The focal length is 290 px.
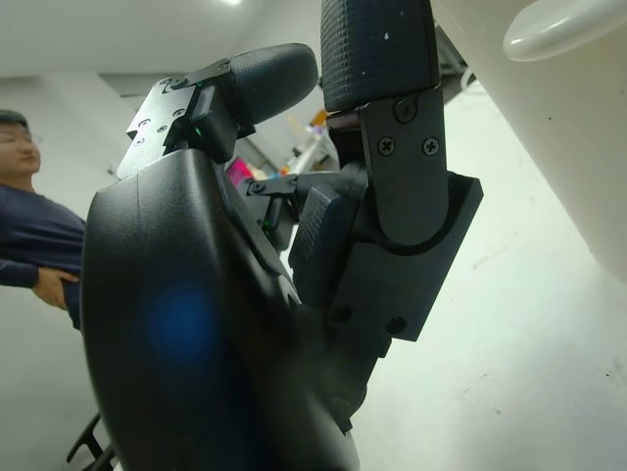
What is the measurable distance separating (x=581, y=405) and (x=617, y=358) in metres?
0.024

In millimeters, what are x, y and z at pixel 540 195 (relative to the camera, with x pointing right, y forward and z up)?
(170, 210, 23)

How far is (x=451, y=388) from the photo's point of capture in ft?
0.513

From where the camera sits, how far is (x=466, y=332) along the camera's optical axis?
0.174m

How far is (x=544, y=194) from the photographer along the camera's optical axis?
0.683 feet

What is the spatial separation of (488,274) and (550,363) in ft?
0.231

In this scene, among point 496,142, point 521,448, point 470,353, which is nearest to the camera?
point 521,448

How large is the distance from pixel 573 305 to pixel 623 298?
0.019m

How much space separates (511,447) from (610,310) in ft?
0.246

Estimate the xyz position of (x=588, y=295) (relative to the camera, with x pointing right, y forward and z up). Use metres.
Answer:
(0.137, 0.138, -0.033)

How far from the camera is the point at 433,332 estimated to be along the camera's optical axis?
0.631 ft

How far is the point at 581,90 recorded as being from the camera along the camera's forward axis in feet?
0.250

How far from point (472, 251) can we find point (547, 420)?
0.403 feet

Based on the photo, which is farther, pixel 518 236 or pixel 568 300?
pixel 518 236

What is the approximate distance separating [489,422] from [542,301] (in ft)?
0.225

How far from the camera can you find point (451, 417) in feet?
0.478

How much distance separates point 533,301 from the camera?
15.7 cm

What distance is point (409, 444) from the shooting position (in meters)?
0.152

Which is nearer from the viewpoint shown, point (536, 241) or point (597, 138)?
point (597, 138)

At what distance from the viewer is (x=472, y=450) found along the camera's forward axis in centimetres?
12.8

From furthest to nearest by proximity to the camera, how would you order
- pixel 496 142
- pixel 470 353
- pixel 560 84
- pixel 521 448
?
1. pixel 496 142
2. pixel 470 353
3. pixel 521 448
4. pixel 560 84

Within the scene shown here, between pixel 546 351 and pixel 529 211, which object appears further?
pixel 529 211

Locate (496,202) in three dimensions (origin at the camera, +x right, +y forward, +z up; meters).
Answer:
(0.157, 0.240, 0.021)
